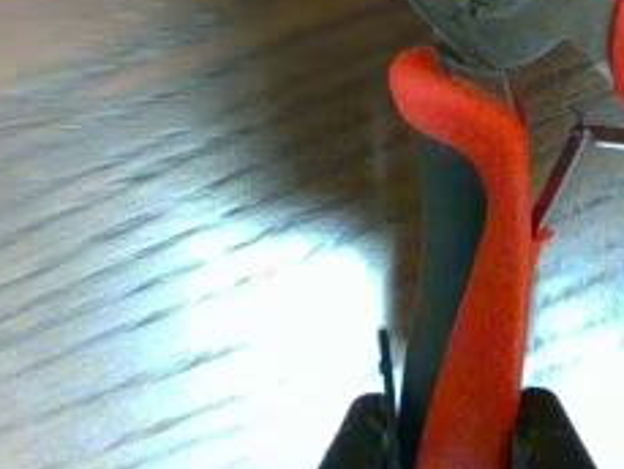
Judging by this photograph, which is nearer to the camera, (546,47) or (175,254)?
(546,47)

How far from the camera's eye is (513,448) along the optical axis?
0.082 m

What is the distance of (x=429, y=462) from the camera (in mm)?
84

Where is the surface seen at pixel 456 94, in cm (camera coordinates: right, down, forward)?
(1.3, -1.3, 8.0)

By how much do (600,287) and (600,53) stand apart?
1.28 inches

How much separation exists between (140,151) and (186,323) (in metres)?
0.023

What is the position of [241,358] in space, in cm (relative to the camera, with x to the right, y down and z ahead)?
(-0.8, 1.5, 11.3)

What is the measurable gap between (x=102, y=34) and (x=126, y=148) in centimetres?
1.3

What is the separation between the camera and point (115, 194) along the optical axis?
0.343 feet

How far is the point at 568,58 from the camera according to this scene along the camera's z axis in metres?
0.086

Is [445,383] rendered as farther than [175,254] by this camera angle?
No

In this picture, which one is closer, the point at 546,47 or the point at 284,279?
the point at 546,47

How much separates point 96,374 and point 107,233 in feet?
0.067

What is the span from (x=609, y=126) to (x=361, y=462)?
0.042 m

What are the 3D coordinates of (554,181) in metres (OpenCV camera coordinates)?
(0.027, -0.006, 0.094)

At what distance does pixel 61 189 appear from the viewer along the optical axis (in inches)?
4.15

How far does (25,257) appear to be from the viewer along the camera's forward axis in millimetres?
111

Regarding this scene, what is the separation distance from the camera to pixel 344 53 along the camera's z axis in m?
0.092

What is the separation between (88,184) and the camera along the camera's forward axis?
4.11 inches

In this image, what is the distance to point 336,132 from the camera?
9.7cm

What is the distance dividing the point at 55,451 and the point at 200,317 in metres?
0.030
